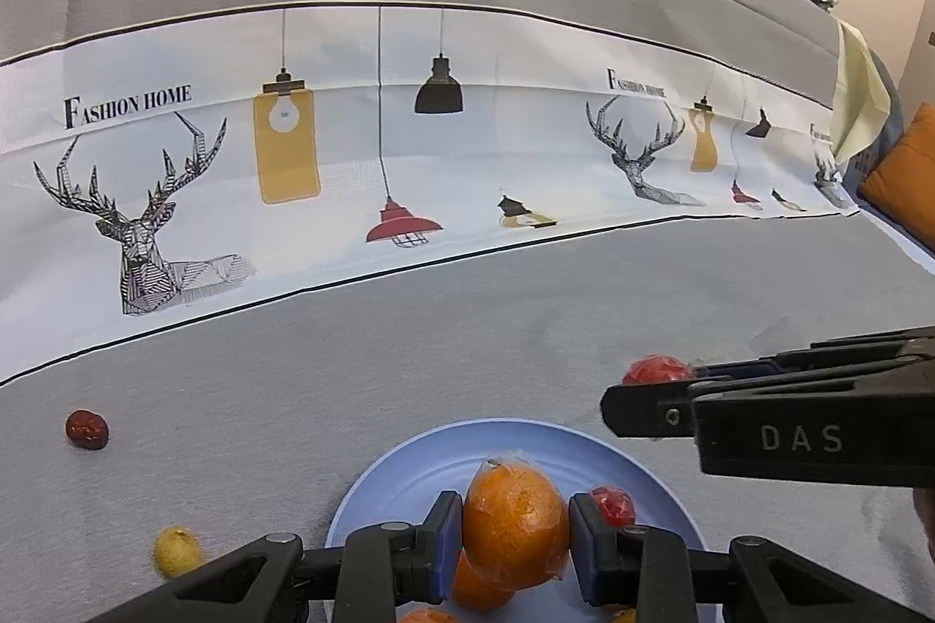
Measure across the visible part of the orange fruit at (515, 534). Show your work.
True size ≈ 3.6 cm
Opposite edges: (515, 462), (515, 590)
Size in the image = 590 − 462 = 128 px
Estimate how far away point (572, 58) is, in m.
0.555
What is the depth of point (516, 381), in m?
0.370
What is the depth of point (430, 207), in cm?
52.0
